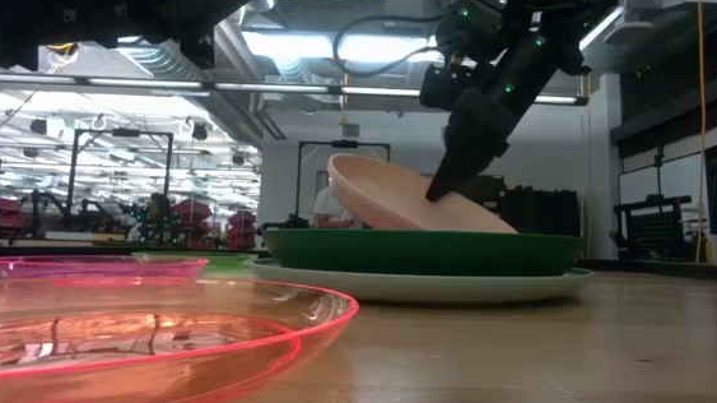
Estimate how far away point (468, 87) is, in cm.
36.7
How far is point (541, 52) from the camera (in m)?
0.43
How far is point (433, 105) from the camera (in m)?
0.48
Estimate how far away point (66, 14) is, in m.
0.32
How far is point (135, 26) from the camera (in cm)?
33.8
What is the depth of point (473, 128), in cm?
41.9
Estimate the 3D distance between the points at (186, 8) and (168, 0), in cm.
1.3
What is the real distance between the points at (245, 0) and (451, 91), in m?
0.22
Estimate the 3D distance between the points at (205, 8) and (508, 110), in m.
0.27
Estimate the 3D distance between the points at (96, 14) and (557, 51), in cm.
42.1
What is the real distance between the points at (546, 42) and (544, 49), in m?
0.007
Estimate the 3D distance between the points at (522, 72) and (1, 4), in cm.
45.4
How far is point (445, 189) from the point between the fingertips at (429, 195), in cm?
1.9
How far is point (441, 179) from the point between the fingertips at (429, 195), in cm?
2.3
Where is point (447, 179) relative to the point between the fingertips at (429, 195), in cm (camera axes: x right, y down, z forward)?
1.8, -1.8, -1.2
